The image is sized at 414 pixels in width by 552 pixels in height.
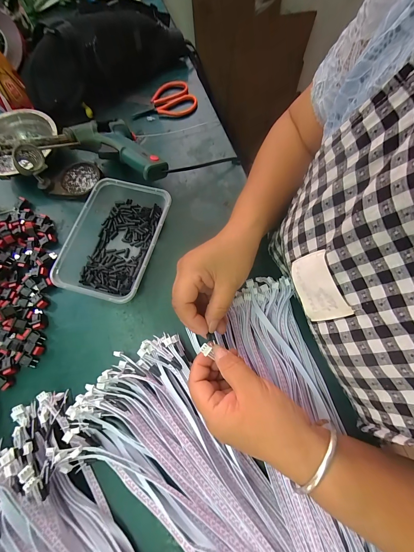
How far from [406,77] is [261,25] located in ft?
2.147

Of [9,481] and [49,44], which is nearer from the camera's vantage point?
[9,481]

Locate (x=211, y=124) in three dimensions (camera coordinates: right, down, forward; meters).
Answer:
(0.008, -0.257, 0.401)

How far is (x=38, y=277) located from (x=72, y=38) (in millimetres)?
351

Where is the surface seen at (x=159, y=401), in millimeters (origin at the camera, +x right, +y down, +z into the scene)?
(-52, 140, 263)

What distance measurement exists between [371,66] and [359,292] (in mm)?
163

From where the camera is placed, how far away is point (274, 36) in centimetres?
61.9

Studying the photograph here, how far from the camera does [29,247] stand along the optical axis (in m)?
0.335

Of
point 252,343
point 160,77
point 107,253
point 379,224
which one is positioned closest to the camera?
point 379,224

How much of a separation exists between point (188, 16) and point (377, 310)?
0.766 m

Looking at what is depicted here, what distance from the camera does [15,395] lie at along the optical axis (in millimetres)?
283

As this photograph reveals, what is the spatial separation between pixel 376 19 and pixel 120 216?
0.323 meters

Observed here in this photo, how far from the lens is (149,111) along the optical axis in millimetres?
413

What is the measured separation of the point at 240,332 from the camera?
29.0 centimetres

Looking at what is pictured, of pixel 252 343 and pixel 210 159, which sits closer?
pixel 252 343

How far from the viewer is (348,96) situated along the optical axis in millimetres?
188

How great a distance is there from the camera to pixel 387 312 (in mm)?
168

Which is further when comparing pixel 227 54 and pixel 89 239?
pixel 227 54

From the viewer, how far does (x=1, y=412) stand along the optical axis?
277 millimetres

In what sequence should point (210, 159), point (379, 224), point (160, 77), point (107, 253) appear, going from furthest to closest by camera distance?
point (160, 77)
point (210, 159)
point (107, 253)
point (379, 224)

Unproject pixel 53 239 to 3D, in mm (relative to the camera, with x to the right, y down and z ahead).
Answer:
(-224, -53, 344)

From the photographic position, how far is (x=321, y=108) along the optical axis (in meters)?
0.223

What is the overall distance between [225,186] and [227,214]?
4.7 cm
